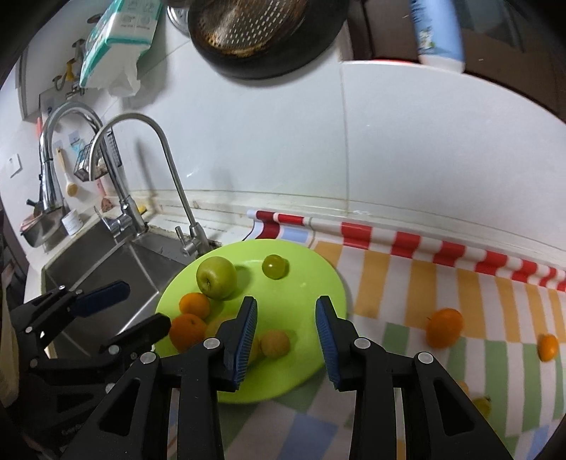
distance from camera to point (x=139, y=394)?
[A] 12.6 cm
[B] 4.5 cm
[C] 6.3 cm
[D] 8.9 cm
B

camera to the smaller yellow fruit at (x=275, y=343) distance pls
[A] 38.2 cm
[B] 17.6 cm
B

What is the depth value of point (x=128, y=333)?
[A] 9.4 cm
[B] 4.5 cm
A

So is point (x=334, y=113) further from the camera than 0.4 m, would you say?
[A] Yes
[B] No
B

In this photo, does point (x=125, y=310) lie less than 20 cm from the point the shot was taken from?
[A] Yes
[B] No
B

